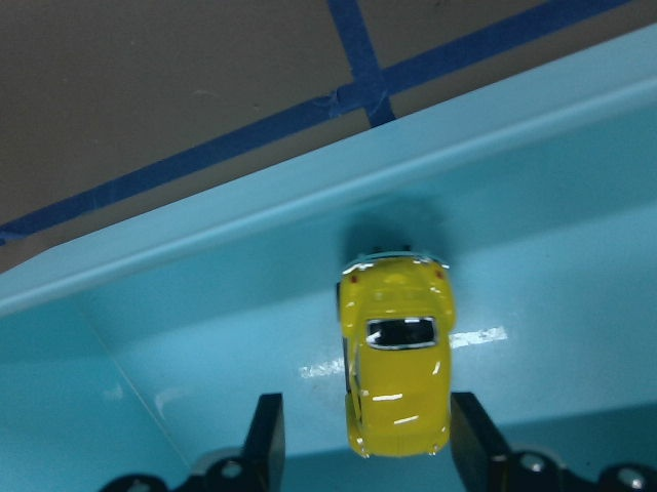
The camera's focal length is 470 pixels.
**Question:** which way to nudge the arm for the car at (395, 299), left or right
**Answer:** right

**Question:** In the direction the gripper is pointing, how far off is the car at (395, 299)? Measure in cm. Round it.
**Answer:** 1

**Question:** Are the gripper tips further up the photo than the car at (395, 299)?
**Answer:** no

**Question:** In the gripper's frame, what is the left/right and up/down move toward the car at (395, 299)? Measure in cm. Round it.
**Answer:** right: 1 and up: 4

